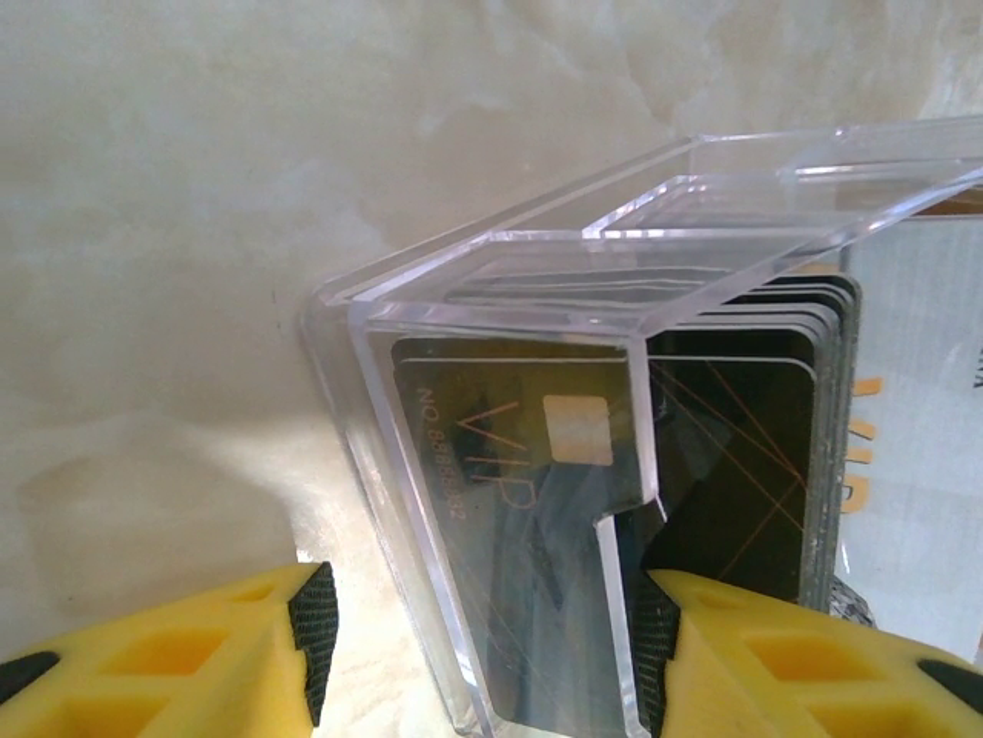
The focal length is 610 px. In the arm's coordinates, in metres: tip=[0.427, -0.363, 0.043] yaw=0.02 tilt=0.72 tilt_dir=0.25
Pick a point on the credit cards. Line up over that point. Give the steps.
Credit cards: pixel (768, 446)
Where the gripper would land: (440, 560)
Offset right in the image ≈ 0.019 m
Offset up in the image ≈ 0.031 m
Image right, in the arm's axes = (cos(yaw), sin(yaw)) = (cos(0.02), sin(0.02)) = (1.000, 0.020)
Image up, in the arm's axes = (-sin(yaw), cos(yaw)) = (-0.020, 1.000)
Move = offset right × image right + offset up × image up = 0.019 × (1.000, 0.020) + 0.031 × (-0.020, 1.000) = (0.018, 0.031) m
Goal = tip + move = (0.427, -0.363) + (0.018, 0.031) = (0.445, -0.332) m
Length of the move = √(0.018² + 0.031²) = 0.036 m
Already lined up (within 0.02 m)? 0.036 ≥ 0.02, so no
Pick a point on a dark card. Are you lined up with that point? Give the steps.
Dark card: pixel (522, 508)
Where the gripper would land: (440, 560)
Offset right in the image ≈ 0.004 m
Offset up in the image ≈ 0.015 m
Image right, in the arm's axes = (cos(yaw), sin(yaw)) = (cos(0.02), sin(0.02)) = (1.000, 0.020)
Image up, in the arm's axes = (-sin(yaw), cos(yaw)) = (-0.020, 1.000)
Move = offset right × image right + offset up × image up = 0.004 × (1.000, 0.020) + 0.015 × (-0.020, 1.000) = (0.004, 0.015) m
Goal = tip + move = (0.427, -0.363) + (0.004, 0.015) = (0.431, -0.348) m
Length of the move = √(0.004² + 0.015²) = 0.016 m
Lined up (within 0.02 m)? 0.016 < 0.02, so yes
